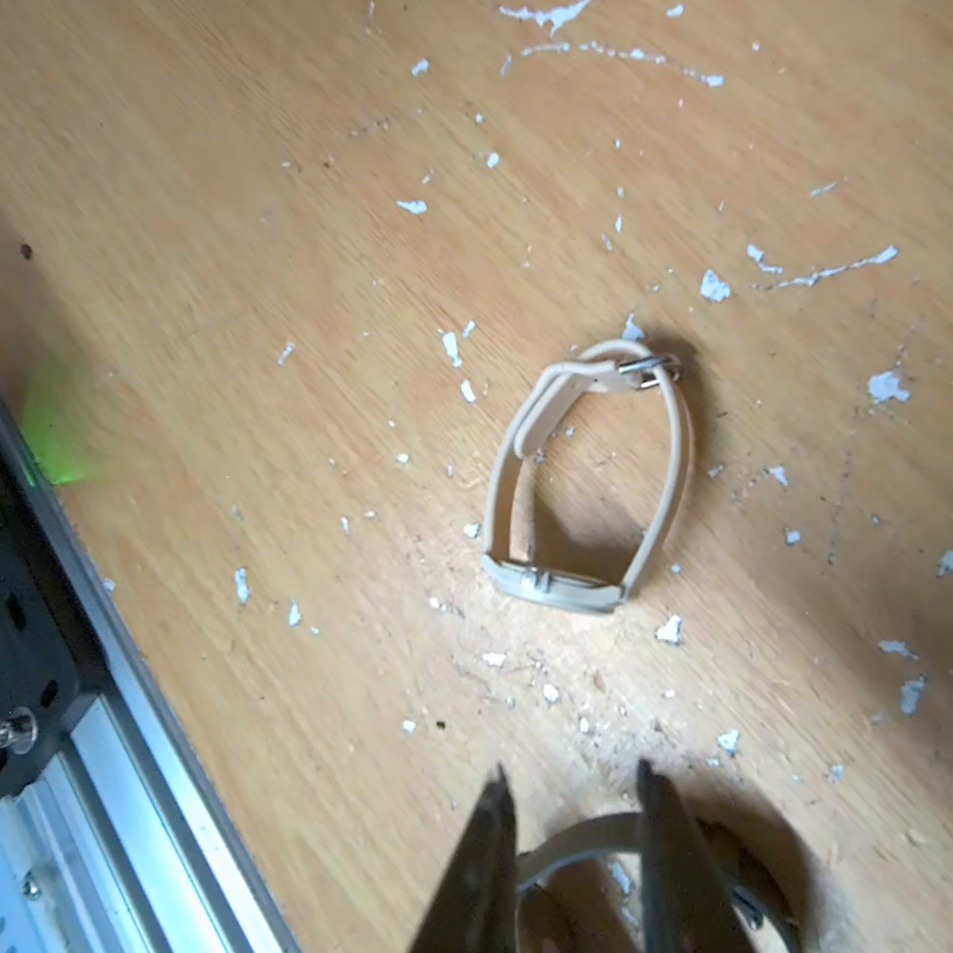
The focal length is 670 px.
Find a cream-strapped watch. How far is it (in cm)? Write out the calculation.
Location: (611, 368)
Edge pixels: (554, 607), (621, 340)
Apparent size = √((621 - 554)² + (607 - 340)²) = 275 px
Physical size ≈ 7.0 cm
Depth = focal length · physical size / apparent size = 670 · 7.0 / 275 = 17.1 cm
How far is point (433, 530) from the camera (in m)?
0.207
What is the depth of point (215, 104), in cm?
26.4
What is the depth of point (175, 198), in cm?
26.8
